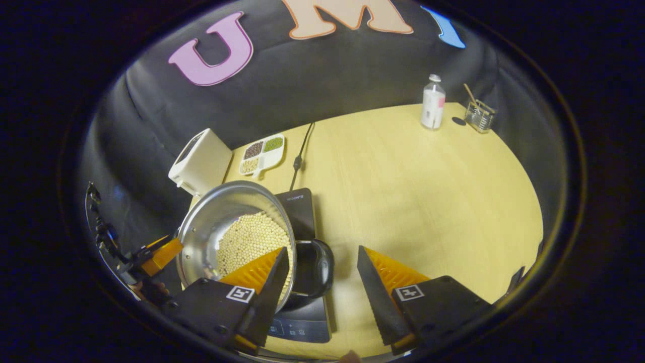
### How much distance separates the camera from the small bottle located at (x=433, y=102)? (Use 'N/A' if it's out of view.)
Roughly 290 mm from the viewpoint.

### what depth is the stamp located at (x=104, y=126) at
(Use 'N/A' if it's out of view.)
N/A

